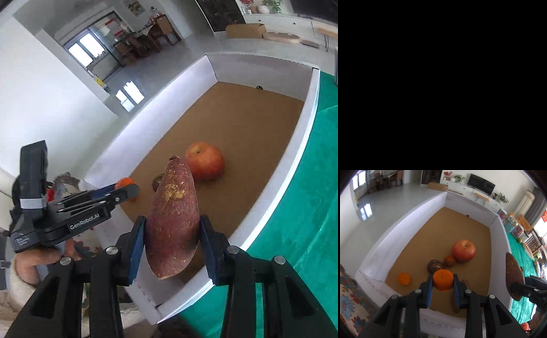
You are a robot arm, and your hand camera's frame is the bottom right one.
the depth at the small dark orange fruit at pixel (449, 261), in cm? Round it. Answer in JSON.
Answer: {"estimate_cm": 21}
Tell me how much more distant the red apple at pixel (463, 250) is than the orange mandarin at pixel (443, 283). Measure in cm. Round it. Answer in JSON.
Answer: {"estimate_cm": 10}
Q: distance between the orange mandarin at pixel (443, 283) and the white-walled box at pixel (392, 247), in cm? Round it. Answer in JSON.
Answer: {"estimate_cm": 15}
Give me the depth of the white-walled box at pixel (392, 247). Measure in cm. Round it. Answer in JSON.
Answer: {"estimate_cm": 16}
Is it the point at (418, 234) or the point at (474, 191) that's farther from the camera? Answer in JSON.
Answer: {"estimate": "point at (474, 191)"}
what depth is the point at (457, 291) at
Measure in cm. Round it. Answer in JSON.
Answer: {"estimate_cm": 8}
Is the point at (460, 222) nearer the camera than the point at (483, 274), or is it the reverse? Answer in JSON.
Answer: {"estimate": "point at (483, 274)"}
Give the 3D distance separating the point at (457, 291) and the red apple at pixel (463, 250). Measure in cm. Round it. Answer in JSON.
Answer: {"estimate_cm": 13}
